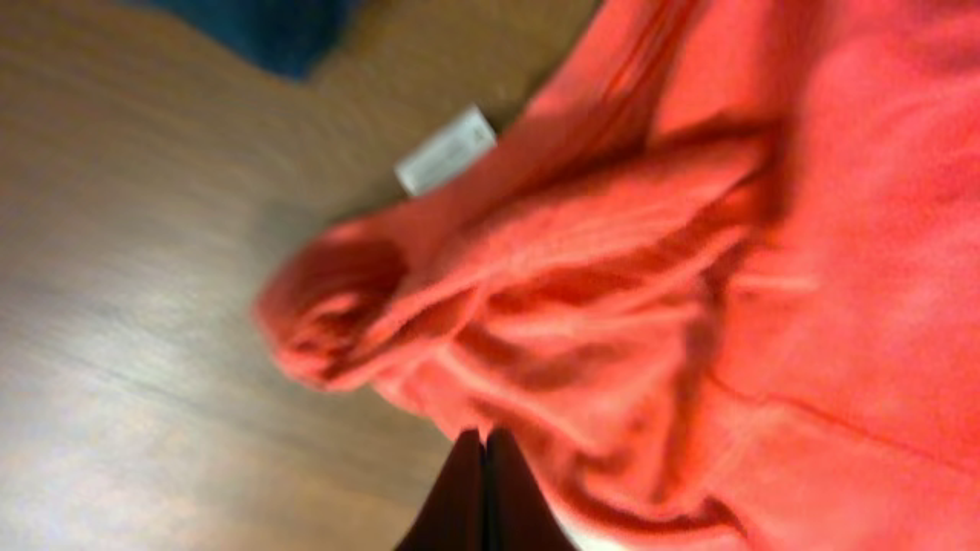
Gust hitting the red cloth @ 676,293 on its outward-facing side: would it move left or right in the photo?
left
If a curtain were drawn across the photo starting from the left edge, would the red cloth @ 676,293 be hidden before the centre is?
no
